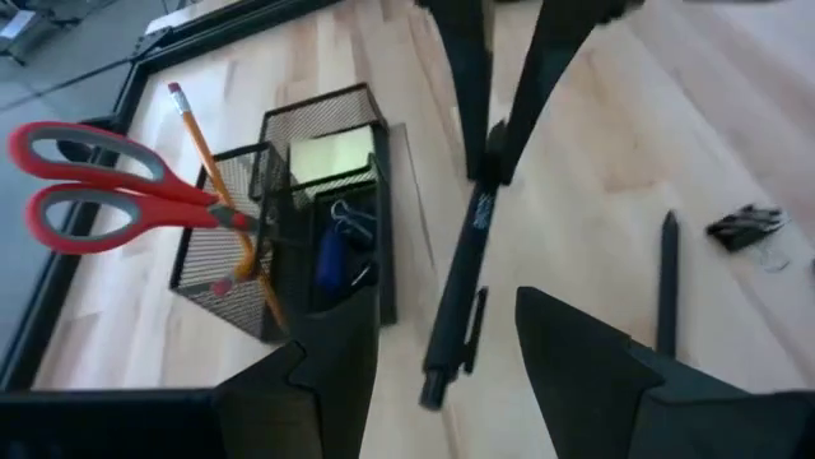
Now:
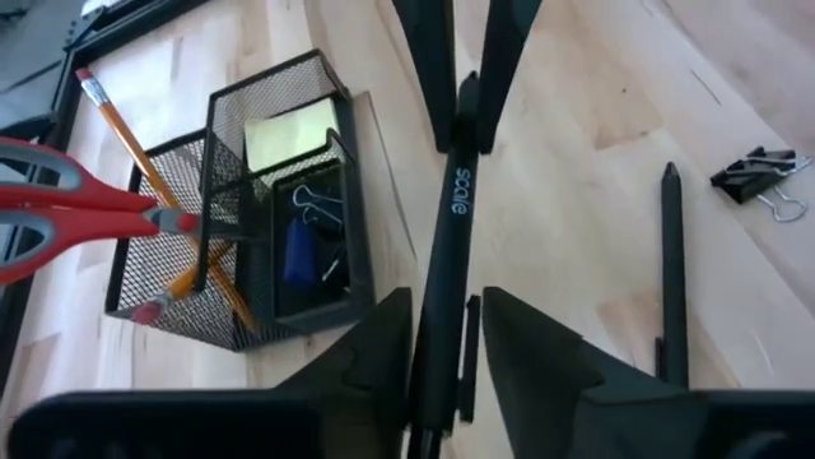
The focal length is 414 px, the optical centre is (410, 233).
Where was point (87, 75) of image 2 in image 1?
[175, 89]
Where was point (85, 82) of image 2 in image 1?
[174, 94]
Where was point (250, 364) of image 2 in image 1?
hidden
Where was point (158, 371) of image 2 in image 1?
[189, 355]
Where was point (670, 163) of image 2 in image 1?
[671, 211]
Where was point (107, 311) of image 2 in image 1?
[169, 288]
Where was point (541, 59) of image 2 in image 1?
[562, 110]
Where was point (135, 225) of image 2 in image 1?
[202, 217]
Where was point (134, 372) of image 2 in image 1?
[165, 355]
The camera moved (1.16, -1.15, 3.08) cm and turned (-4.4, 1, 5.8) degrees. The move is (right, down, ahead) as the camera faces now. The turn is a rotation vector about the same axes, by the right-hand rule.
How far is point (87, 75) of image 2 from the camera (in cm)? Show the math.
Same point in image 1: (175, 89)
Lens distortion: small
Corrected for the turn = (175, 89) rotated by (4.4, -1, -5.8) degrees = (143, 77)
Shift in x = 143 - 87 = 56 px
Pixels from centre = 143 - 410 = -267 px
Depth = (focal length × move right - pixels from centre × move ahead) / shift = (414 × 1.16 - (-267) × 3.08) / 56 = (480.24 - (-822.36)) / 56 = 1302.6 / 56 = 23.3 cm
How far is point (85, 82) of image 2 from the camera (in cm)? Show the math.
Same point in image 1: (174, 94)
Lens distortion: small
Corrected for the turn = (174, 94) rotated by (4.4, -1, -5.8) degrees = (143, 82)
Shift in x = 143 - 85 = 58 px
Pixels from centre = 143 - 410 = -267 px
Depth = (focal length × move right - pixels from centre × move ahead) / shift = (414 × 1.16 - (-267) × 3.08) / 58 = (480.24 - (-822.36)) / 58 = 1302.6 / 58 = 22.5 cm
